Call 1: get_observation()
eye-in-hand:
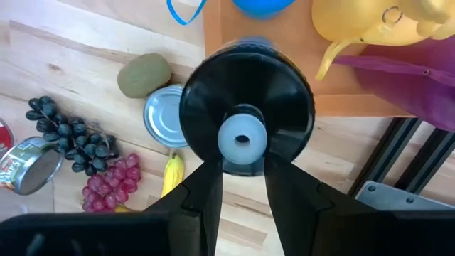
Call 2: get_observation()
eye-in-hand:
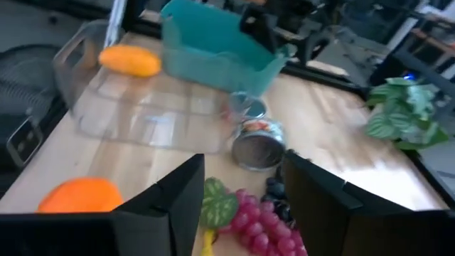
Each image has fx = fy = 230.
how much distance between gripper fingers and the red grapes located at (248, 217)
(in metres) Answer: 0.175 meters
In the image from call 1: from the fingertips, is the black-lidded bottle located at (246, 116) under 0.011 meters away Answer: no
